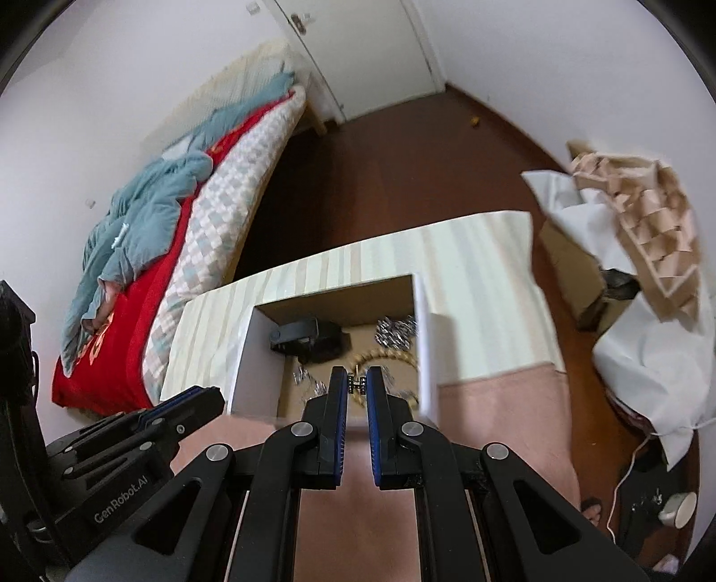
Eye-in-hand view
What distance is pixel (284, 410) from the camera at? Looks like 28.7cm.
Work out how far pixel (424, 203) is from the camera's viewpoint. That's 103.7cm.
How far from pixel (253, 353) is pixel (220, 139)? That's roughly 169.1cm.
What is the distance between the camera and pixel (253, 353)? Pixel (253, 353) sits about 27.3cm away.
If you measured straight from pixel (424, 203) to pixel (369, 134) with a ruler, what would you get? Estimated: 92.1cm.
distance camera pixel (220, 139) The camera is 134.4cm from pixel (220, 139).
